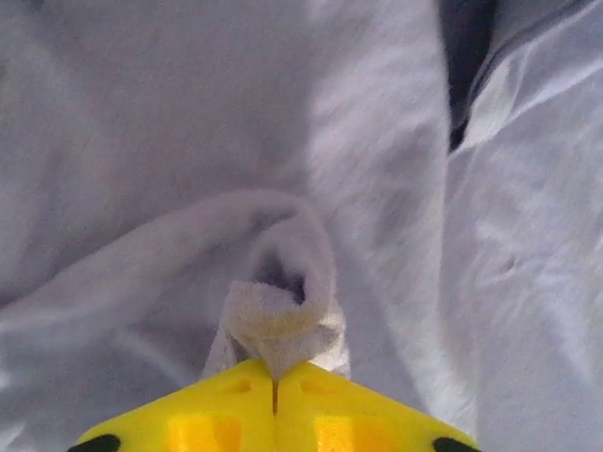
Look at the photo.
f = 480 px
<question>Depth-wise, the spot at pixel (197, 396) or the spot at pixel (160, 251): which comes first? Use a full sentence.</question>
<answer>Between the spot at pixel (197, 396) and the spot at pixel (160, 251), the one that comes first in depth is the spot at pixel (197, 396).</answer>
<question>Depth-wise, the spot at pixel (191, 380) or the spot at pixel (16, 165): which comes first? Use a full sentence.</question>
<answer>Between the spot at pixel (191, 380) and the spot at pixel (16, 165), the one that comes first in depth is the spot at pixel (16, 165).</answer>
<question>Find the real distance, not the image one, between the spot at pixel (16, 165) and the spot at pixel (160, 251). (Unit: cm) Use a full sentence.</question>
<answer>A straight line from the spot at pixel (16, 165) to the spot at pixel (160, 251) would be 4.0 centimeters long.</answer>
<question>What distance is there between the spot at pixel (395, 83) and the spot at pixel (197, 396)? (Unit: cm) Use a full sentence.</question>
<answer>A straight line from the spot at pixel (395, 83) to the spot at pixel (197, 396) would be 10.2 centimeters long.</answer>
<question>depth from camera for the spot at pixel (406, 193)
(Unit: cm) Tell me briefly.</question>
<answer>The spot at pixel (406, 193) sits 15.3 centimeters from the camera.</answer>
